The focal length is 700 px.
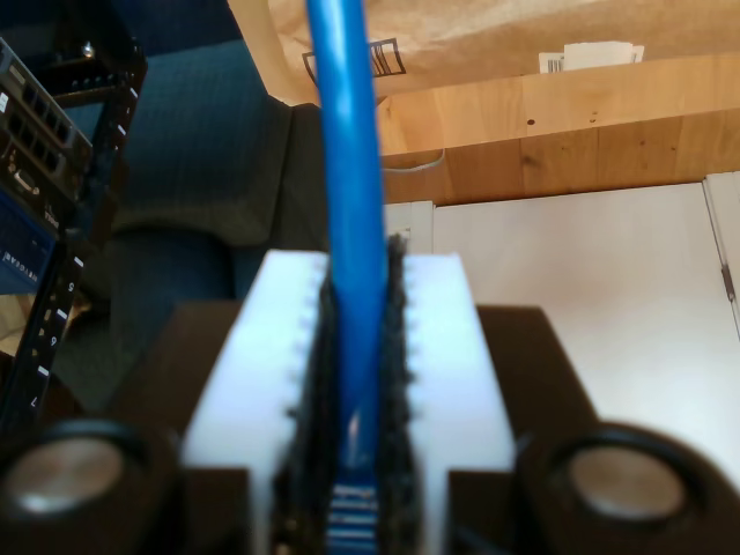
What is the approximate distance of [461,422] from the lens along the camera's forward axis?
0.07 m

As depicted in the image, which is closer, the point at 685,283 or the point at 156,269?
the point at 156,269

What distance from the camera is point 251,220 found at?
3.916 ft

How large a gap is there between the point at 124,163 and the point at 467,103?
34.8cm

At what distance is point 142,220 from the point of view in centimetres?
120.0

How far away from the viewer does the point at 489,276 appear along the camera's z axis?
217.5 centimetres

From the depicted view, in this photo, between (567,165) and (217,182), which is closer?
(217,182)

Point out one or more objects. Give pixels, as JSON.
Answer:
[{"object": "cable", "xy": [347, 172]}]

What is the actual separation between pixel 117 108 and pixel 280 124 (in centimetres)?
69.9

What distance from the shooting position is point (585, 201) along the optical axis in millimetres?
2248

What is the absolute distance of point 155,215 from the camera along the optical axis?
118.4 centimetres

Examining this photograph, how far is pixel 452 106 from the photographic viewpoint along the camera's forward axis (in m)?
0.73

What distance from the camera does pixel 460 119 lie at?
75.4 cm

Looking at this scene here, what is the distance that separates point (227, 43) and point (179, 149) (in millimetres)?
595

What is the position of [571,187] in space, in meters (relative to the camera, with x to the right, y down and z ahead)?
(0.635, -0.287, 2.324)

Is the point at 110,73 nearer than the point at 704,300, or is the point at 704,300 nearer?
the point at 110,73

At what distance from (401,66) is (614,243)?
1.73m

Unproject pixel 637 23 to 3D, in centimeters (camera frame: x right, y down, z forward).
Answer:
(19.2, -18.6, 52.6)
